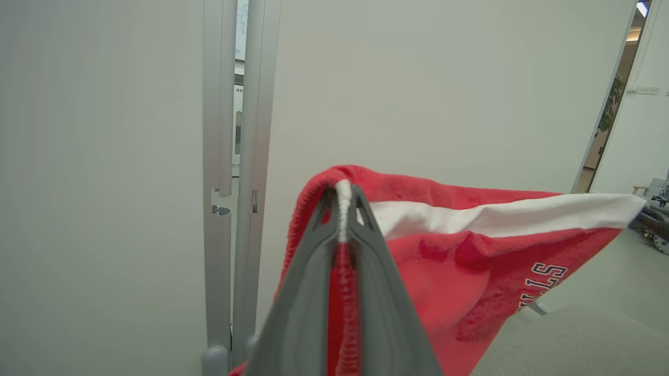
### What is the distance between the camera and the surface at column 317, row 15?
322 mm

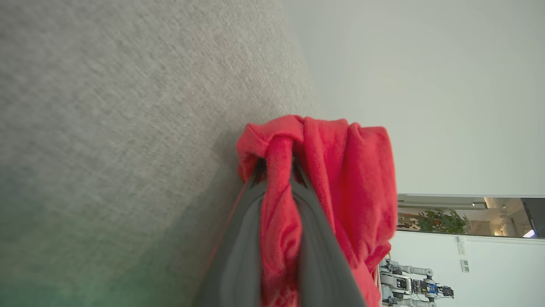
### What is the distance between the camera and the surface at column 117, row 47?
69 mm

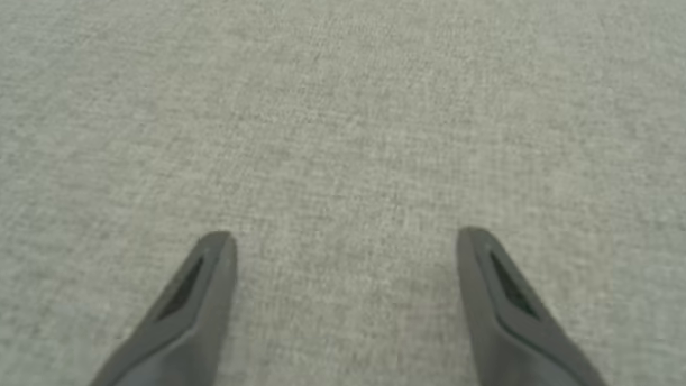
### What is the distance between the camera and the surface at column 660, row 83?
159 mm

